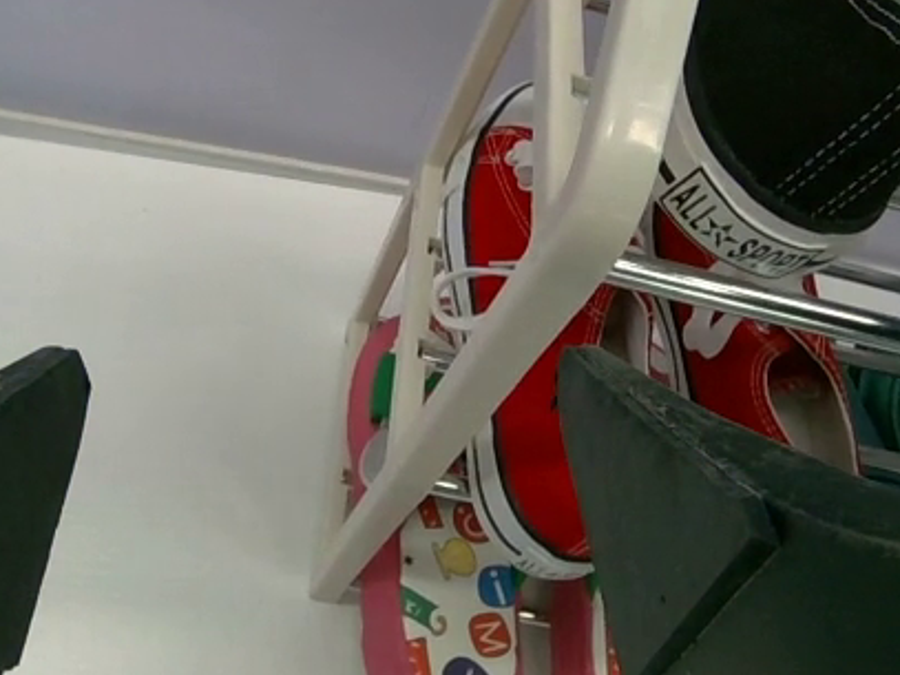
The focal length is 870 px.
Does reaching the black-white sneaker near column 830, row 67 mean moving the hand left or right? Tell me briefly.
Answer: Right, I think.
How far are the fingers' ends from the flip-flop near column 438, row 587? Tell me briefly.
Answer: Distance is 34.3 cm.
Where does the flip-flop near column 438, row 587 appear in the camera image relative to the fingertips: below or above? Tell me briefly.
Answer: In the camera image, the flip-flop near column 438, row 587 is below the fingertips.
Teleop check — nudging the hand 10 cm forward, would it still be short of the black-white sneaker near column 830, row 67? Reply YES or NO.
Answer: NO
